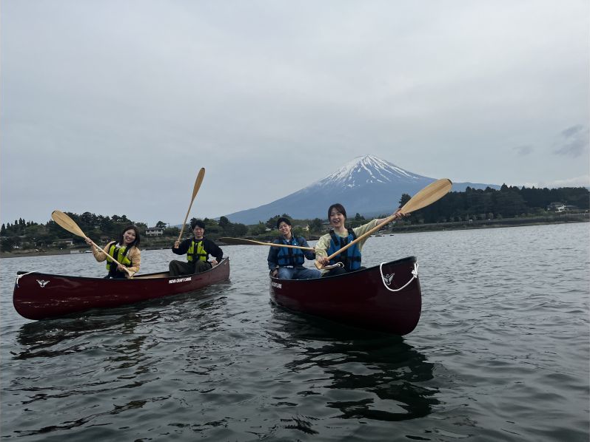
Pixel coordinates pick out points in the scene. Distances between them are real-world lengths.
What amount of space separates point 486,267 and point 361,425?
1436cm

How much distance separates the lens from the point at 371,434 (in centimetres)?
306

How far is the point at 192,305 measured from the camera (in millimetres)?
9284

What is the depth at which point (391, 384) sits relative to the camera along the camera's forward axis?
4023mm

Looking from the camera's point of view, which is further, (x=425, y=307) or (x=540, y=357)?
(x=425, y=307)

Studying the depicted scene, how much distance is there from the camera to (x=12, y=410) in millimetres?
3762

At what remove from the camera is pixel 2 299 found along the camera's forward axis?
12736 millimetres

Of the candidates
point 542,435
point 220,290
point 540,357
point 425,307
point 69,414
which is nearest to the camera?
point 542,435

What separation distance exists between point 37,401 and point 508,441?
4.59m

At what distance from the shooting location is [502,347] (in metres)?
5.11

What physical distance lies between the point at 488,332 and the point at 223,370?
4.19 metres

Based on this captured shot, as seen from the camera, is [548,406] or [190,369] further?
[190,369]

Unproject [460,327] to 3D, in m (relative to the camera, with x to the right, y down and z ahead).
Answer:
(2.86, 1.84, 6.30)

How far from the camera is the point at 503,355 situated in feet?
15.7

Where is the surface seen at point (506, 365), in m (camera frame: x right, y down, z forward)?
(2.57, 1.76, 4.43)

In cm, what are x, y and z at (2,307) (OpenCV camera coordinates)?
(-883, 261, 1101)

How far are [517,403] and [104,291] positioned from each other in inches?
329

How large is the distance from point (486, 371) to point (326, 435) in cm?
230

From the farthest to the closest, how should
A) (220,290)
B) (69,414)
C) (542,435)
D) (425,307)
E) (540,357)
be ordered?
(220,290)
(425,307)
(540,357)
(69,414)
(542,435)

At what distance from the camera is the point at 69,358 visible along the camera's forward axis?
5350 mm

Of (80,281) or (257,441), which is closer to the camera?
(257,441)

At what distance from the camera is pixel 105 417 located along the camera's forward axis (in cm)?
351

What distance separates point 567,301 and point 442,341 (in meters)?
4.39
